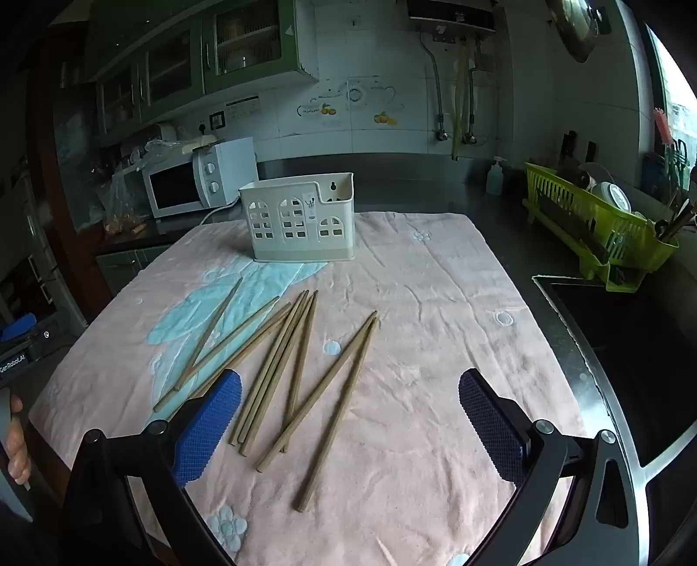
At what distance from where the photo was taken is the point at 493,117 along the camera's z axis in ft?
2.79

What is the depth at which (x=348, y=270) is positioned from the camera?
44.0cm

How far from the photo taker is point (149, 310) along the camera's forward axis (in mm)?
385

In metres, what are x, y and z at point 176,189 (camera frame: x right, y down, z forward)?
(-0.692, -0.435, 0.864)

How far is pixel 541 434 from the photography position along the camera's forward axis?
57mm

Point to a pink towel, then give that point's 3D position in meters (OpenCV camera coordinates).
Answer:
(436, 331), at (0.109, 0.043, 0.314)

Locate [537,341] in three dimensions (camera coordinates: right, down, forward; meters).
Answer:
(0.246, 0.058, 0.282)

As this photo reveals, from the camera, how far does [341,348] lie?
12.07 inches

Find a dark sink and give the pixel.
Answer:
[619, 331]

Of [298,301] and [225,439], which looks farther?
[298,301]

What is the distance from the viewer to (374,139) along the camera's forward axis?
1025mm

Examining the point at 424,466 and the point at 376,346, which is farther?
the point at 376,346

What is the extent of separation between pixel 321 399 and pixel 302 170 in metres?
1.12

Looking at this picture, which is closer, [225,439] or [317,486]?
[317,486]

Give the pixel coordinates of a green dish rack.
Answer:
(606, 231)

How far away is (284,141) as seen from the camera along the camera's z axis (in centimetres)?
105.7

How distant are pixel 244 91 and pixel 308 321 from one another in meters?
1.08

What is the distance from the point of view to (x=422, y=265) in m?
0.44

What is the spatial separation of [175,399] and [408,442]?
256mm

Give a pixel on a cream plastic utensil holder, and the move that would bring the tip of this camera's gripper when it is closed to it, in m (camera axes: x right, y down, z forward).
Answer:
(301, 227), offset (-0.079, -0.153, 0.309)

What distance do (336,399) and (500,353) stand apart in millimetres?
196
